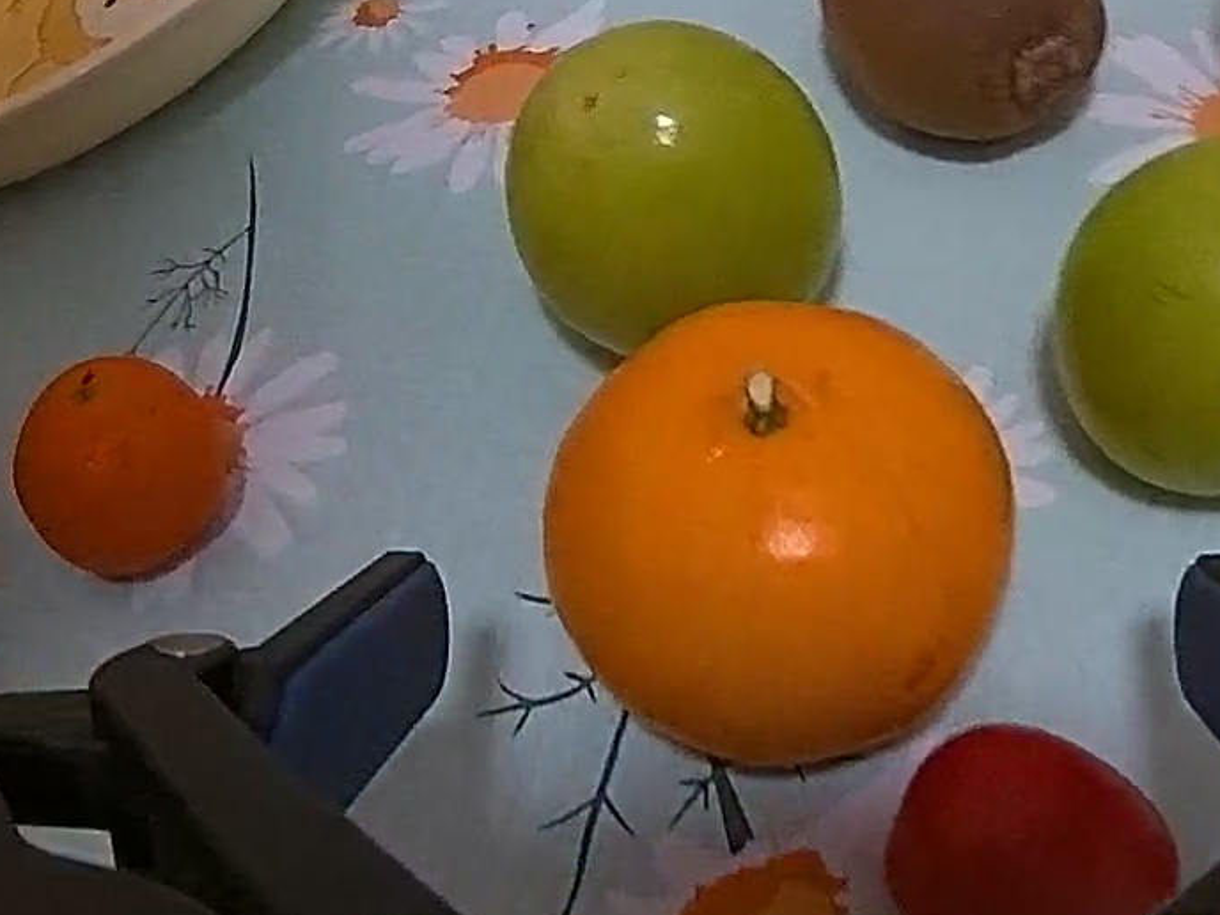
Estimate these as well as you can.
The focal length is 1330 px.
Does a 4.7 inches opening suffice to grasp the large orange at (779, 500) across its width?
A) No
B) Yes
=> B
What's the 3D distance the kiwi at (965, 29) to the red cherry tomato at (1015, 828)?
A) 11 inches
B) 40 inches
C) 6 inches
D) 21 inches
=> C
